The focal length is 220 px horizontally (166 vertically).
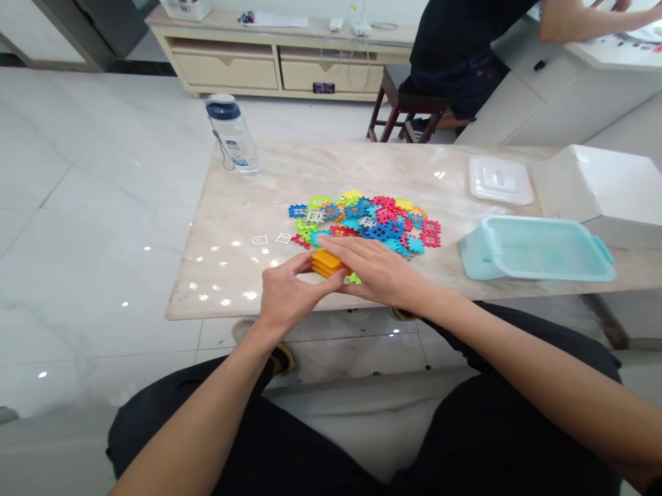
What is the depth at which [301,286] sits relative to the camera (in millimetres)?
282

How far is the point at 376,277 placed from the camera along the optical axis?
260mm

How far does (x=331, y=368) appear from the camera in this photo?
78.6cm

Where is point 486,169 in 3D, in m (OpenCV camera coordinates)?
(0.511, -0.341, 0.693)

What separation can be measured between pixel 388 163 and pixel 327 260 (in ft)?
1.91

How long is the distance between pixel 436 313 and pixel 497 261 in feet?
0.84

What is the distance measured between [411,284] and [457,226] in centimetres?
43.1

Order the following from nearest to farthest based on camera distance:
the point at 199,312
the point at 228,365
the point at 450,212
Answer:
the point at 228,365 → the point at 199,312 → the point at 450,212

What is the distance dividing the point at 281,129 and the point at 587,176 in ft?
5.12

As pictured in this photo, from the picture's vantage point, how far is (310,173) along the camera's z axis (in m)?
0.64

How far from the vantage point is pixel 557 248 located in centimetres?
48.2

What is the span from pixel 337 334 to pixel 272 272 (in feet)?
5.09

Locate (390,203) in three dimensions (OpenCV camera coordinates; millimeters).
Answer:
(160, -159, 576)

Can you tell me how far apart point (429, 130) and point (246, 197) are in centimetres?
109.8

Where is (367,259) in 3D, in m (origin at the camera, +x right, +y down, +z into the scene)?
(0.045, 0.019, 0.267)

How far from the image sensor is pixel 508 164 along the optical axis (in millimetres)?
724

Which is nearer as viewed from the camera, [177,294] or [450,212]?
[177,294]

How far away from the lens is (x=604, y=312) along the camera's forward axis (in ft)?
3.04

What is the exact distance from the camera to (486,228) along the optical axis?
1.426ft

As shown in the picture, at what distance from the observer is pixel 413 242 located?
524 millimetres

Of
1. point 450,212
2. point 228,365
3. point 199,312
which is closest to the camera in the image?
point 228,365
